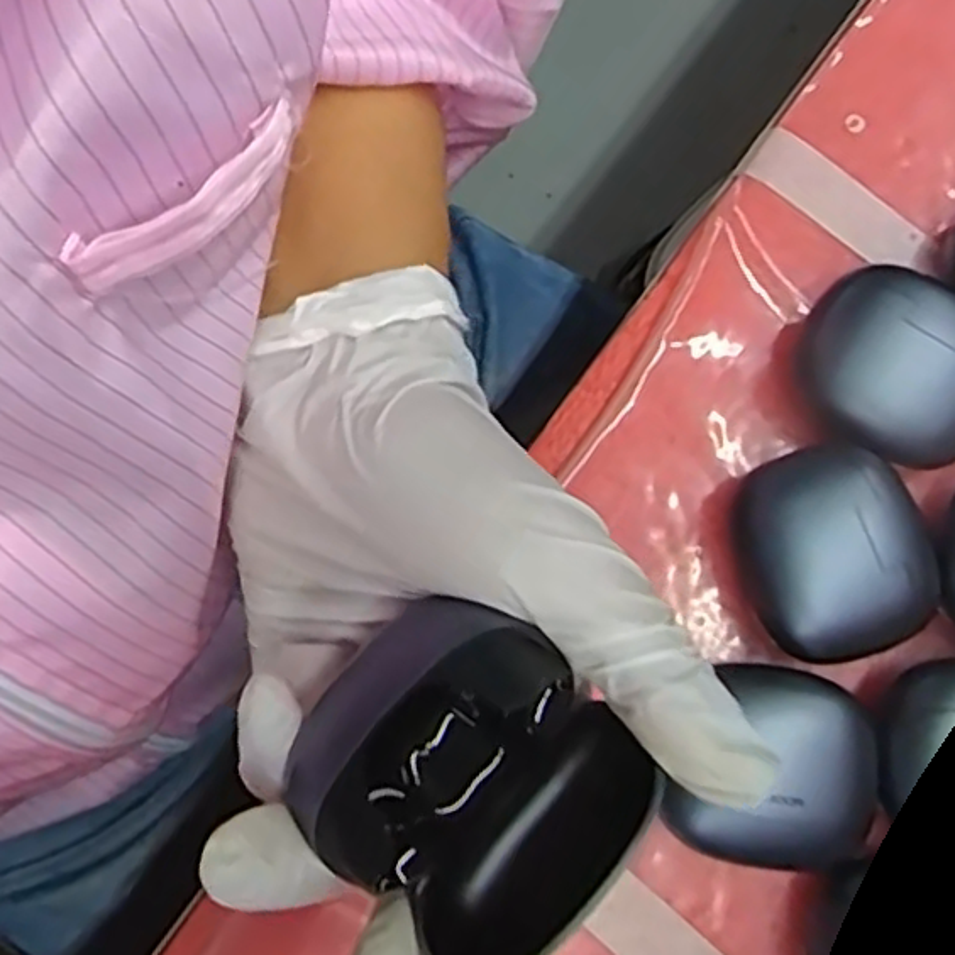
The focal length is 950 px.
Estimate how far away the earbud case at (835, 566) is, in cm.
26.2
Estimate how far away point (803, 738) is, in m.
0.236
